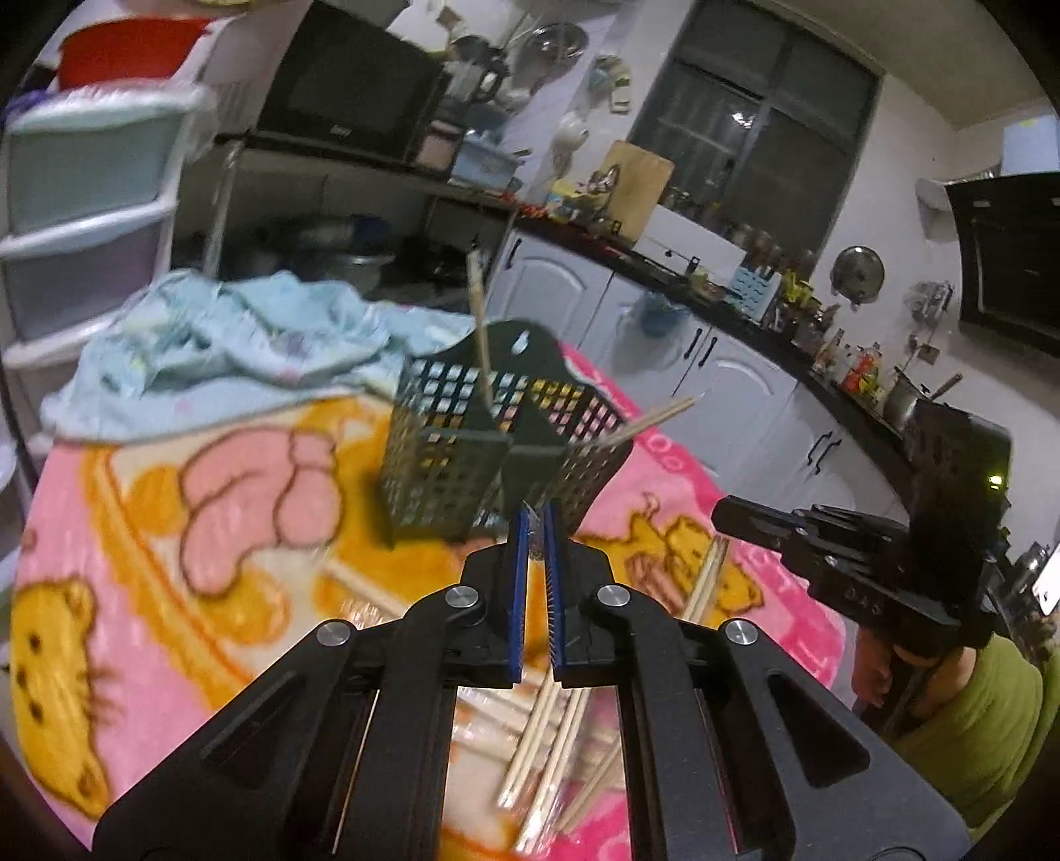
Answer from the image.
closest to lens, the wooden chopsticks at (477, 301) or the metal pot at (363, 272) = the wooden chopsticks
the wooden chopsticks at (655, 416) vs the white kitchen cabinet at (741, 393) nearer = the wooden chopsticks
